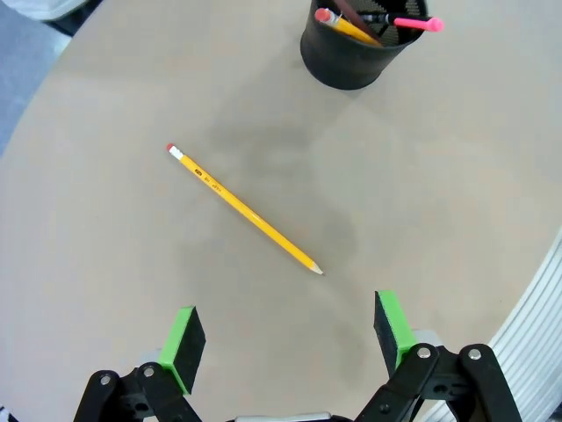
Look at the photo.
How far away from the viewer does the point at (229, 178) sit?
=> 284 mm
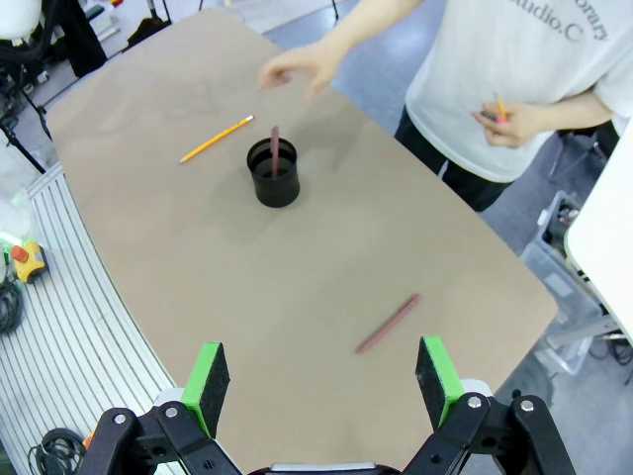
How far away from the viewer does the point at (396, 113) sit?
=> 1912 mm
